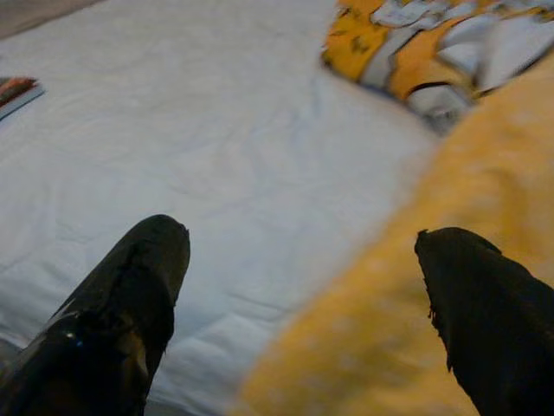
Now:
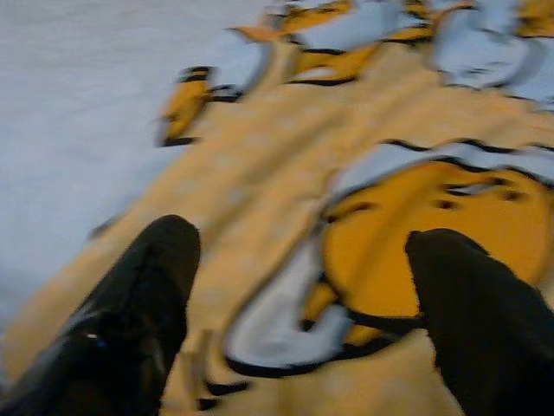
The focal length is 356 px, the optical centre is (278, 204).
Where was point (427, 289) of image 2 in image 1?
on the gripper
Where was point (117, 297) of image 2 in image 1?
on the gripper
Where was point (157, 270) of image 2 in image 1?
on the gripper
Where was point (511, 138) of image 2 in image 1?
out of view
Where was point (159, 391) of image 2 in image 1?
on the gripper
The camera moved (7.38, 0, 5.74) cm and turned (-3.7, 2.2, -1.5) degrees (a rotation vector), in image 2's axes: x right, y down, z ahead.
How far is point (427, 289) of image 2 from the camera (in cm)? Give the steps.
Same point in image 1: it moves with the camera, so can't triangulate
Estimated depth ≈ 9.4 cm
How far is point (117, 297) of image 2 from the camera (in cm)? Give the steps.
Same point in image 1: it moves with the camera, so can't triangulate
Estimated depth ≈ 6.3 cm
